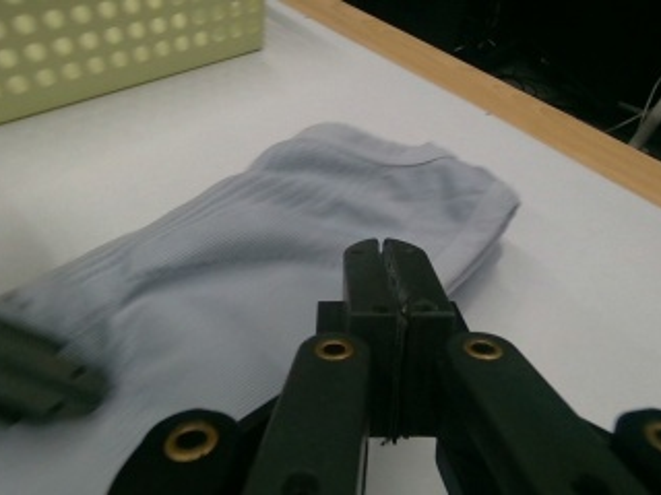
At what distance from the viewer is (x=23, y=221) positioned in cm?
22.4

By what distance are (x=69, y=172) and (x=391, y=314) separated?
238 millimetres

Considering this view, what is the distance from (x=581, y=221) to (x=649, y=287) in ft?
0.172

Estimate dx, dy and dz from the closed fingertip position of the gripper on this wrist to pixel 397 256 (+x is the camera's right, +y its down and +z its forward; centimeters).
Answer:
(0.3, -0.4, -1.6)

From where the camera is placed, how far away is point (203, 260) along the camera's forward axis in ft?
0.592

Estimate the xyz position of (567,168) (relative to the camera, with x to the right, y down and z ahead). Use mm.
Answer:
(162, -55, 303)

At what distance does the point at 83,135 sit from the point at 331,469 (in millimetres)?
283

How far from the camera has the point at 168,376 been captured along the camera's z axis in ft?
0.537

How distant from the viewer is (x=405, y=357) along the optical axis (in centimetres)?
7.7

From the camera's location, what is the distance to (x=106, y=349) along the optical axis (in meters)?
0.165

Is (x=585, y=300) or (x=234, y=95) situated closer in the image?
(x=585, y=300)

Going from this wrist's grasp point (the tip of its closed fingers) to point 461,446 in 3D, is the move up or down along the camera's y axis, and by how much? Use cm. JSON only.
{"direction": "down", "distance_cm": 2.4}

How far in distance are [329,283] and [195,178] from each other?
0.378 feet

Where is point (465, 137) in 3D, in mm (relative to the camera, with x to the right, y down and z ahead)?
(96, -78, 315)

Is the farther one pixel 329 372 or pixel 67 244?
pixel 67 244

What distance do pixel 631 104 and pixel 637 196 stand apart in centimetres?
149.3

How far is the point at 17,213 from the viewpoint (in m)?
0.227

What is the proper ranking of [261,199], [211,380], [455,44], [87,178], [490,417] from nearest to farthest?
[490,417] < [211,380] < [261,199] < [87,178] < [455,44]

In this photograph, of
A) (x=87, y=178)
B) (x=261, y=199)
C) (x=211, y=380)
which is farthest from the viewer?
(x=87, y=178)

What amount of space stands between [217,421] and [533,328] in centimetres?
19.1

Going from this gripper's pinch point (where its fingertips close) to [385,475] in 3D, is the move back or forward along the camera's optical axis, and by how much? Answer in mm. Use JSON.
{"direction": "forward", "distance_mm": 50}

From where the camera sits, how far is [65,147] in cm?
26.3

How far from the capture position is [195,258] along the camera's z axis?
0.179 metres

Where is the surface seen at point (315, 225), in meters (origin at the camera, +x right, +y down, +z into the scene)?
(-0.007, -0.009, 0.196)

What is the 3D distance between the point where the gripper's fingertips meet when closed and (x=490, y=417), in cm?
5.9

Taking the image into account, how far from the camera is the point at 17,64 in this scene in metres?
0.256

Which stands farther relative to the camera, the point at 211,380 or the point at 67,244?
the point at 67,244
